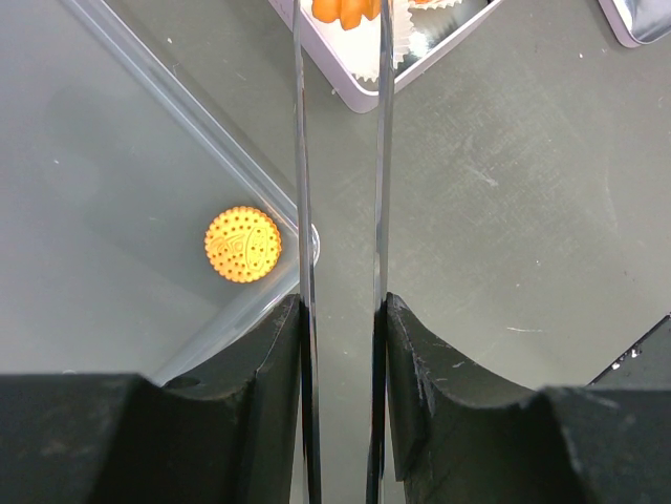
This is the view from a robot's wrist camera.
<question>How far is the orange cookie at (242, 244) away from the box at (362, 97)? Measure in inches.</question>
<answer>Straight line: 4.5 inches.</answer>
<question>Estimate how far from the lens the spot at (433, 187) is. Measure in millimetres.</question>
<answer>Close to 278 millimetres.</answer>
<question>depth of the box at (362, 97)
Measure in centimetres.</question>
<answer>It's about 22.9 centimetres away.</answer>
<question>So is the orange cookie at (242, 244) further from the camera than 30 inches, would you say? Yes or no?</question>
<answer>no</answer>
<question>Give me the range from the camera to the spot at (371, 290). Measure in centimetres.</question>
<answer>Its depth is about 28.6 centimetres.</answer>
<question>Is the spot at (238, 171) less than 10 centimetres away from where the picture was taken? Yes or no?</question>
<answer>no</answer>
